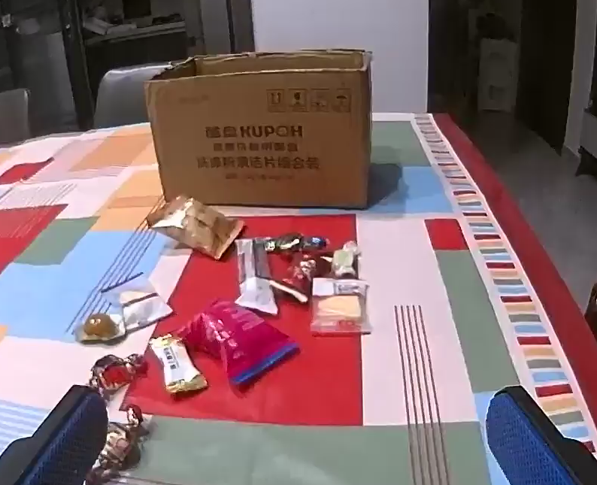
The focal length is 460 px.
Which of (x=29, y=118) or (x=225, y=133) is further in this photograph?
(x=29, y=118)

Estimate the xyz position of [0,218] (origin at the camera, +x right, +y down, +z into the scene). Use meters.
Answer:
(-0.420, -0.036, 0.557)

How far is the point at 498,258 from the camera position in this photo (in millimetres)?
402

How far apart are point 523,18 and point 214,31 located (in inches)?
103.35

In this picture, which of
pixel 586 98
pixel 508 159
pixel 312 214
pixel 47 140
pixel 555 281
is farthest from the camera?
pixel 508 159

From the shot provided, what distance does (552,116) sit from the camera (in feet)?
8.892

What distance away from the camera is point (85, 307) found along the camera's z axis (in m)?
0.375

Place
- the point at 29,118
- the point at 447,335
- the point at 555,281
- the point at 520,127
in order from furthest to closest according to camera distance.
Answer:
the point at 520,127 → the point at 29,118 → the point at 555,281 → the point at 447,335

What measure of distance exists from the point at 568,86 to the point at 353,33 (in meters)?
1.807

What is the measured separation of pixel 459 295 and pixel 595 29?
8.265 feet

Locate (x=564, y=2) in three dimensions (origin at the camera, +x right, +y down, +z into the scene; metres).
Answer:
(1.675, -1.521, 2.291)

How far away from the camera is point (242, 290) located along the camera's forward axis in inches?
14.63

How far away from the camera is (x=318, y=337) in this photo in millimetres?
333

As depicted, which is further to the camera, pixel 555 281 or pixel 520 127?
pixel 520 127

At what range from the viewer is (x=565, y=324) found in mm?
317

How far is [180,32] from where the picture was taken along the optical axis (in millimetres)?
3307

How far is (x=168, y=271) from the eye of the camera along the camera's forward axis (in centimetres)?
41.7

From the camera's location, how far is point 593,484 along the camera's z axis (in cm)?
6.2

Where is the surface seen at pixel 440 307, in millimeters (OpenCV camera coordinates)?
(112, 51, 352)

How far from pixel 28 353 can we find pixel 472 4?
4.083 m

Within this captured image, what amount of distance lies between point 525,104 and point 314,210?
3346mm

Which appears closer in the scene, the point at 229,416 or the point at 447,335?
the point at 229,416

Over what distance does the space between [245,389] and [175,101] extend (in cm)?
31.5
